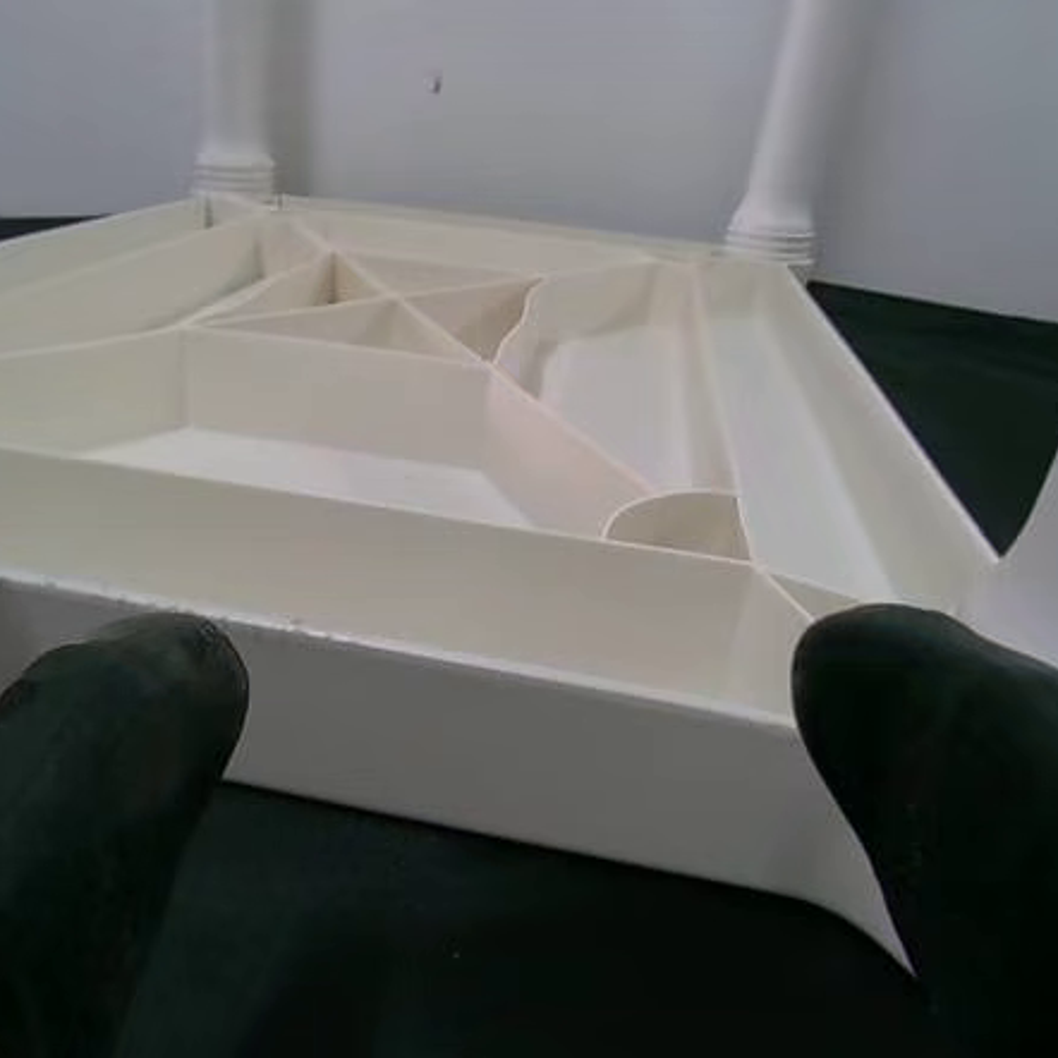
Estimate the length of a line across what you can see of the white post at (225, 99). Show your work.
Real size: about 3.5 cm
Edge pixels: (204, 99), (264, 99)
Size in pixels = 264 - 204 = 60 px
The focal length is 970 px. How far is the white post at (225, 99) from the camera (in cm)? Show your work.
Depth = focal length * real size / size in pixels = 970 * 3.5 / 60 = 56.6 cm
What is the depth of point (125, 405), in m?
0.298
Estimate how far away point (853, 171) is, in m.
0.602
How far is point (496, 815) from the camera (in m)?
0.164
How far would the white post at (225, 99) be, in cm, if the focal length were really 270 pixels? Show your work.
Depth = focal length * real size / size in pixels = 270 * 3.5 / 60 = 15.8 cm
